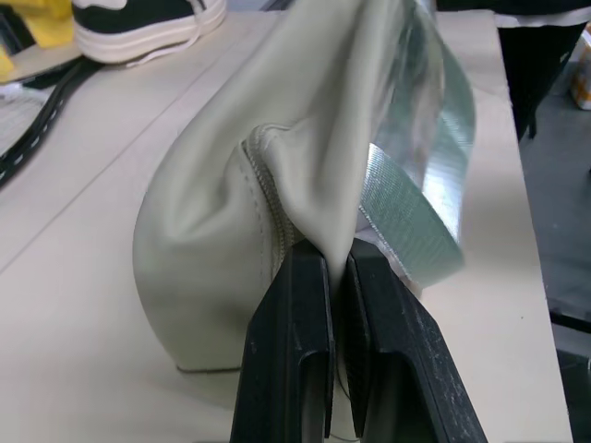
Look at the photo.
Question: What depth does the camera see point (352, 313) at? Measure in inches. Roughly is fine.
Answer: 3 in.

Question: What depth does the camera see point (157, 233) at? Measure in inches. Roughly is fine.
Answer: 4 in.

Question: What depth does the camera see point (239, 233) at? Measure in inches. Roughly is fine.
Answer: 4 in.

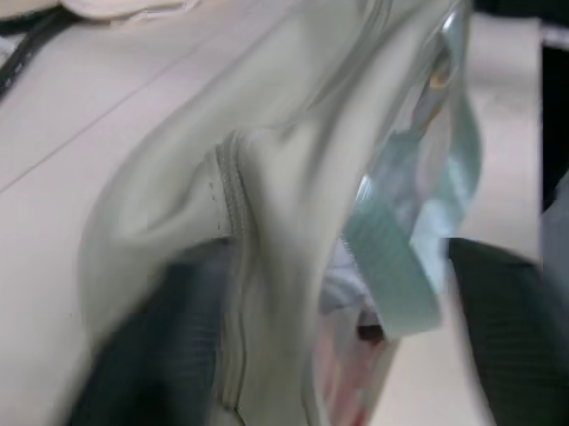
Question: What depth does the camera see point (534, 99) at? Measure in inches. Roughly is fine.
Answer: 19 in.

Question: What depth does the camera see point (399, 53) at? Measure in inches. Roughly is fine.
Answer: 6 in.

Question: What depth does the camera see point (57, 135) at? Measure in inches. Roughly is fine.
Answer: 16 in.

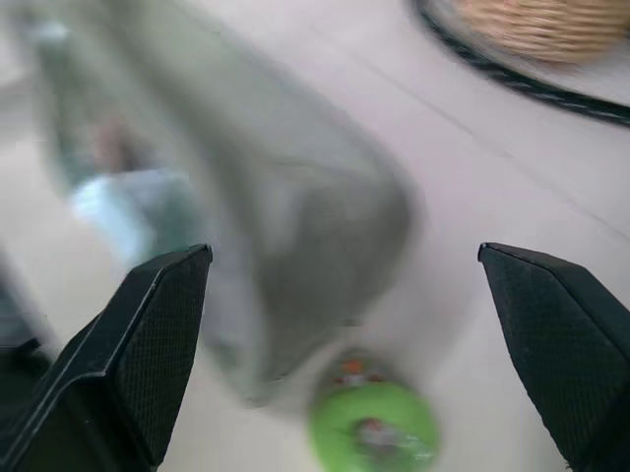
Question: What depth does the camera see point (387, 425) at? Measure in inches. Roughly is fine.
Answer: 8 in.

Question: What depth does the camera see point (563, 383) at? Measure in inches. Roughly is fine.
Answer: 3 in.

Question: What depth does the camera see point (186, 280) at? Measure in inches. Roughly is fine.
Answer: 3 in.

